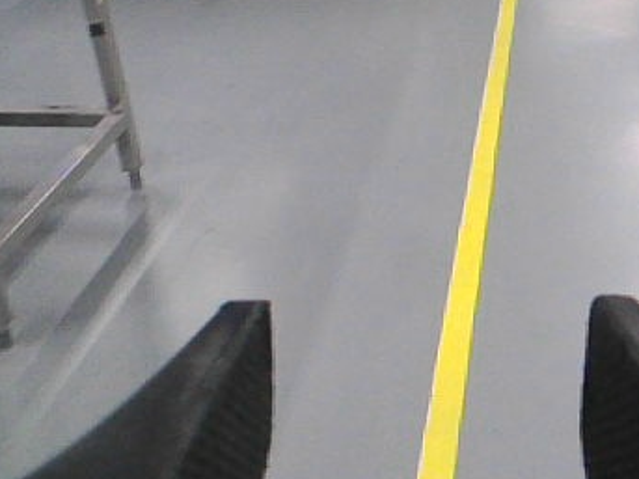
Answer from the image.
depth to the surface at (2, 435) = 1.6 m
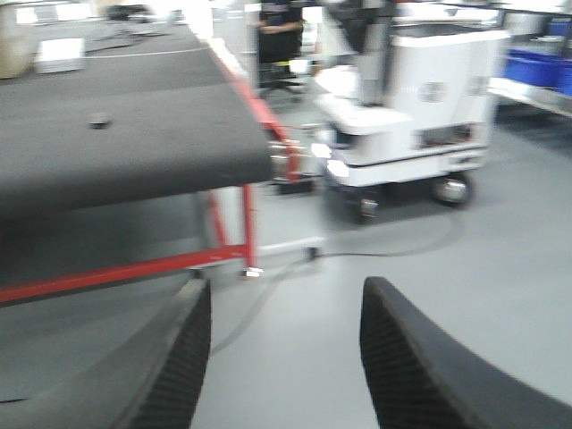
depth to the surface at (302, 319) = 1.6 m
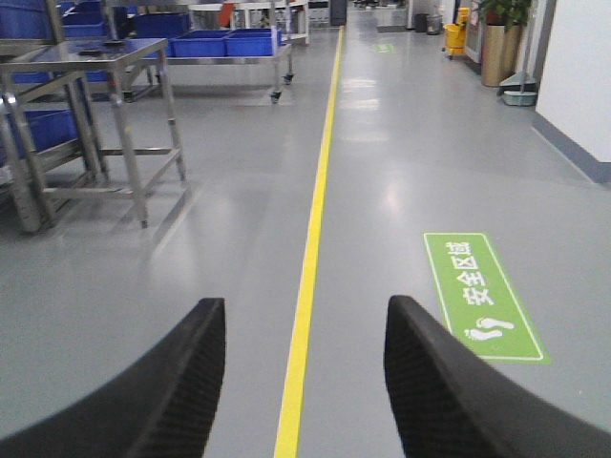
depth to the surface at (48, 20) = 2.5 m
